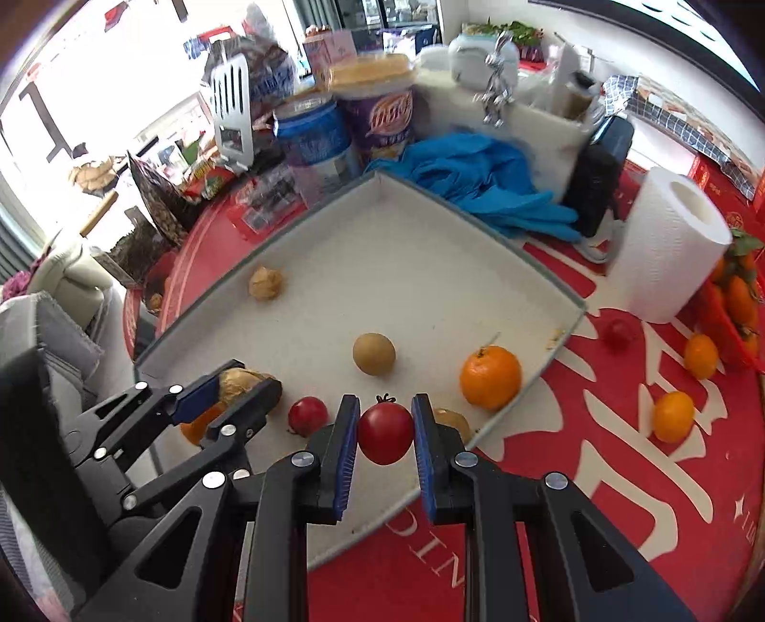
Suppose we store range-from-camera for the loose cherry tomato near x=617, y=333 and the small glossy red cherry tomato near x=385, y=433. Which gets the maximum of the two ranges, the loose cherry tomato near x=617, y=333 or the small glossy red cherry tomato near x=385, y=433?
the loose cherry tomato
If the bright orange mandarin near x=490, y=377 and the loose cherry tomato near x=617, y=333 were packed into a tray keeping their left-to-right order from the photo, which end would the loose cherry tomato near x=617, y=333 go in, left or right?
right
To reach the small glossy red cherry tomato near x=385, y=433 starting at the loose cherry tomato near x=617, y=333, which would be the wrong way to move in the image, right or left?
right
A rope from the camera is just long enough to reach the loose cherry tomato near x=617, y=333. Would it reach the small glossy red cherry tomato near x=385, y=433 too?
yes
